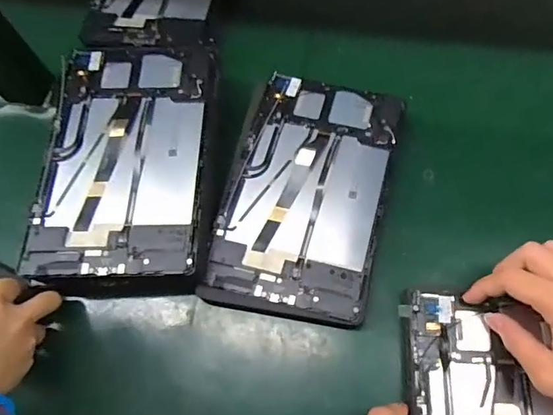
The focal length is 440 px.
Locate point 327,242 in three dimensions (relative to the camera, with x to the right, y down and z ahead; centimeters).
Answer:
(4.8, 3.3, 40.2)

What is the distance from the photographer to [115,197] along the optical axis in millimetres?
415

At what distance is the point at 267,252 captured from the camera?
40.7cm

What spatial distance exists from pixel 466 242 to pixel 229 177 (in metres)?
0.244

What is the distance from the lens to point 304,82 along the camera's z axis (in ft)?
1.580

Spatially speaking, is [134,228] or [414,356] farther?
[134,228]

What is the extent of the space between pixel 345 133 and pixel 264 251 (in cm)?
14.9

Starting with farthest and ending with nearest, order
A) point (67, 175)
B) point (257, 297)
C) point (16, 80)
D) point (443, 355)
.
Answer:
1. point (16, 80)
2. point (67, 175)
3. point (257, 297)
4. point (443, 355)

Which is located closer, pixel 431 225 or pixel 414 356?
pixel 414 356

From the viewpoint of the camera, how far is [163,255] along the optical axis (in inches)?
15.12

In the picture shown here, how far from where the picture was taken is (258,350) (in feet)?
1.319

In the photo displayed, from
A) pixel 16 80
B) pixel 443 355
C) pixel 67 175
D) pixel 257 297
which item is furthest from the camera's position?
pixel 16 80

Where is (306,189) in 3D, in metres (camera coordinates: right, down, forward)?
(0.030, -0.017, 0.423)

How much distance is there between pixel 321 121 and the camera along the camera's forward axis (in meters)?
0.457

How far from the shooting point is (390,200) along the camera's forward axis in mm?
427

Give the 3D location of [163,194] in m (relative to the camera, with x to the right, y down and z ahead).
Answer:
(-0.101, -0.011, 0.410)

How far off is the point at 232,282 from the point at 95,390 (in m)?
0.164

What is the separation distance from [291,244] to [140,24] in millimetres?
339

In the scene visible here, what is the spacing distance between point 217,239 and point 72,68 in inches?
9.37

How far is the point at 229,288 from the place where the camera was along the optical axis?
39.5 cm

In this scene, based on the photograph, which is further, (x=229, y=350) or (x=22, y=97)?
(x=22, y=97)

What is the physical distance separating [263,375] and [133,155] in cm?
23.8

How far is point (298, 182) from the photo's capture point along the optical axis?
428mm
